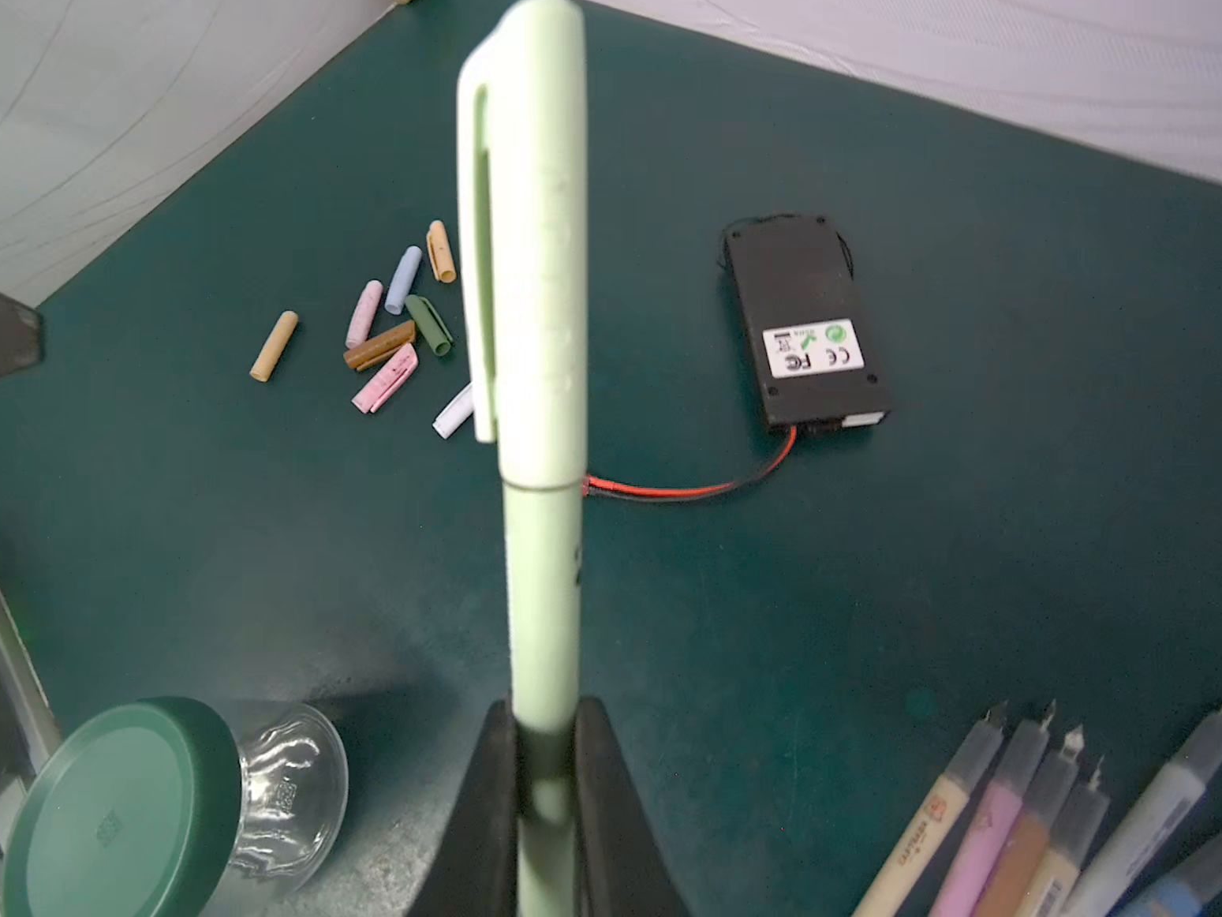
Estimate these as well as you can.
The jar at (124, 807) or the mat at (992, 544): which one is farther away from the camera? -> the mat
Ranking the green pen at (542, 594) and the black battery at (805, 322) by distance from the camera, which comes out farther? -> the black battery
Estimate the black battery at (805, 322)'s real width, not how big it looks in the image. Roughly is fine. -> roughly 3 inches
